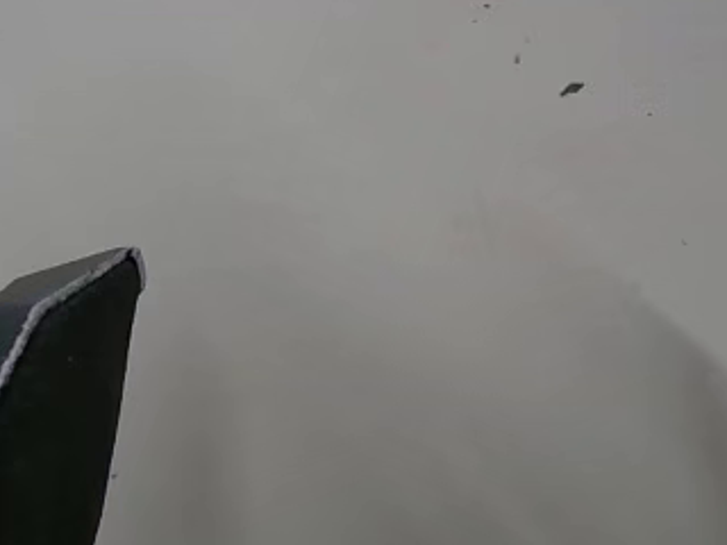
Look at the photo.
Q: Along the viewing direction, how far away is the spot at pixel 14,314?
A: 7.5 cm.
Q: Camera-to-spot at pixel 378,539 range?
A: 12.8 cm.
Q: How far apart, point to point, are the spot at pixel 296,393 and the spot at pixel 14,314?
A: 7.2 cm.
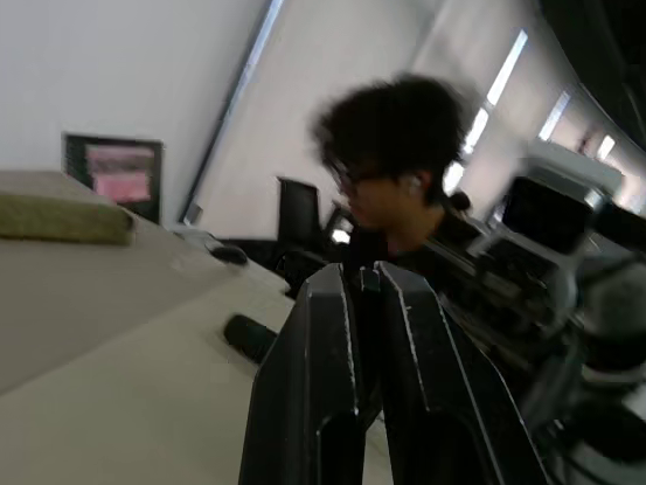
Q: Along the viewing direction, how far away is the spot at pixel 425,207?
A: 80.4 cm.
Q: Camera-to-spot at pixel 477,358 range?
A: 6.7 cm.
Q: How far apart, point to point, are the spot at pixel 485,362 and the spot at pixel 425,207?
A: 75.7 cm.
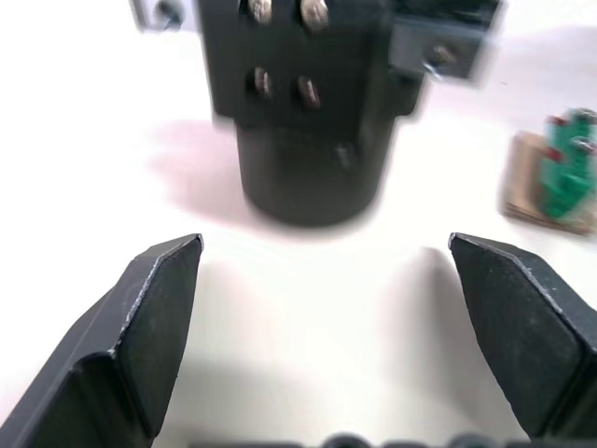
Q: Along the viewing direction, how far away is the spot at pixel 326,429?
A: 7.8 cm.
Q: Camera-to-spot at pixel 381,320 range?
A: 9.5 cm.
Q: How far apart, point to point, are the spot at pixel 326,429 and the spot at pixel 399,219?
A: 6.6 cm.
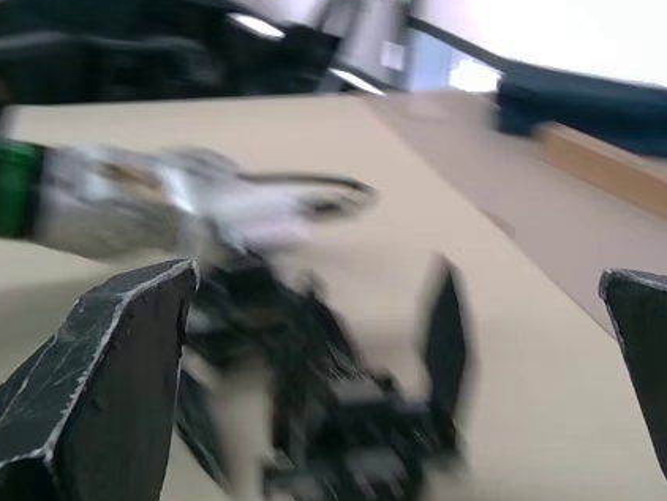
Q: Along the viewing direction, how far away is the spot at pixel 416,473?
A: 22.2 cm.
Q: Camera-to-spot at pixel 451,348 range?
A: 21.8 cm.
Q: How far apart, point to point, are the spot at pixel 130,283 and the spot at pixel 331,489?
A: 15.8 cm.
